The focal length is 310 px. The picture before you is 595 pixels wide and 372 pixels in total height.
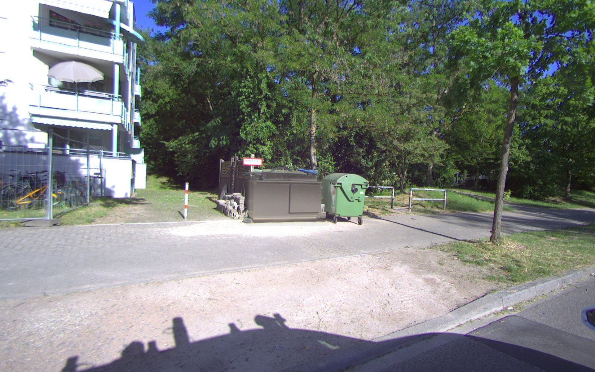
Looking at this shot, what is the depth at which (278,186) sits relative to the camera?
8863mm

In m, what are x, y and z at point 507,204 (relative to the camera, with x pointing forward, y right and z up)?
(18.38, 12.53, -0.94)

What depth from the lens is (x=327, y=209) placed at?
9527 mm

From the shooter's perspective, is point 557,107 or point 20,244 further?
point 557,107

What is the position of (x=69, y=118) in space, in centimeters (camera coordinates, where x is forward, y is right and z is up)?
(1404, -1060, 310)

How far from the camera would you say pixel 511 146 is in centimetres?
2586

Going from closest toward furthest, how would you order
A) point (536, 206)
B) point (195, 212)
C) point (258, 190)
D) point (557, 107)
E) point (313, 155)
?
1. point (258, 190)
2. point (195, 212)
3. point (313, 155)
4. point (536, 206)
5. point (557, 107)

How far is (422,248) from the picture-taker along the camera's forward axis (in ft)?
21.3

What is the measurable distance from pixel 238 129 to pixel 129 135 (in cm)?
2212

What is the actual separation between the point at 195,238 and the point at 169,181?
21366 mm

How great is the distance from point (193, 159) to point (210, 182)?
10.1 ft

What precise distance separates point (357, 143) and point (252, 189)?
16.9m

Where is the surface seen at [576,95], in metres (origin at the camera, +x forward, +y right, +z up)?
(6.04, 5.49, 1.76)

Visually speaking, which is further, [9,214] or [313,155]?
[313,155]

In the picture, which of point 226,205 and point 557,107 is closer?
point 226,205

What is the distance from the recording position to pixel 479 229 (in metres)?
9.36

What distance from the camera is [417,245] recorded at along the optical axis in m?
6.67

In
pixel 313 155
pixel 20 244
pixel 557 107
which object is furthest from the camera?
pixel 557 107

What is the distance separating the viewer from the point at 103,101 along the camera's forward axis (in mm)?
14389

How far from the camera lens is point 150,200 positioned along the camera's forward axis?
1225 centimetres

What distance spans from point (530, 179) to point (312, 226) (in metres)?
25.6

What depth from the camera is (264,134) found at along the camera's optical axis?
13.0 metres

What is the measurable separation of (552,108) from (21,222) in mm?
38563
